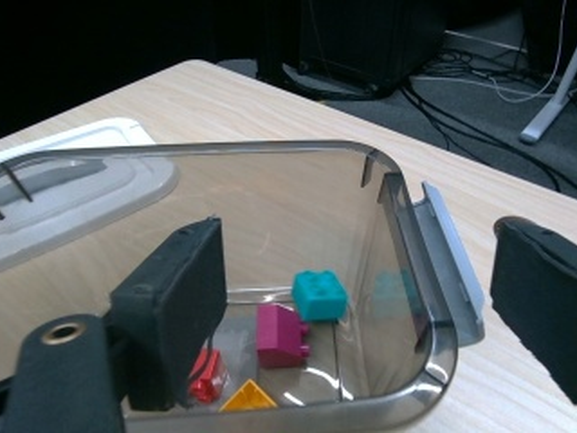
the teal block @ column 320, row 294 est. width (mm) = 40
the teal block @ column 320, row 294 depth from viewpoint (mm) = 282
